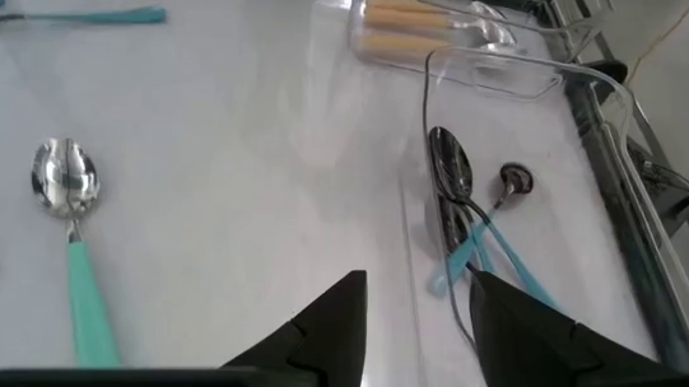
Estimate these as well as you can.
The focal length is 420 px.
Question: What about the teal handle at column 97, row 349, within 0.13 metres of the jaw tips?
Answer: no

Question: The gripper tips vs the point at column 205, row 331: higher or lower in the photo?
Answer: higher

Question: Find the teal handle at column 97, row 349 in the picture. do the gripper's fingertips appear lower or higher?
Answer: higher

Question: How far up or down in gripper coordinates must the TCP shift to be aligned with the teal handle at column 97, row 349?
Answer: 0.100 metres down

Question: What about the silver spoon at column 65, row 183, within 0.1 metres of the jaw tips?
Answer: no

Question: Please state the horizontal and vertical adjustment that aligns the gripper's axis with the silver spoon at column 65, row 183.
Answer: 0.233 metres left, then 0.023 metres down

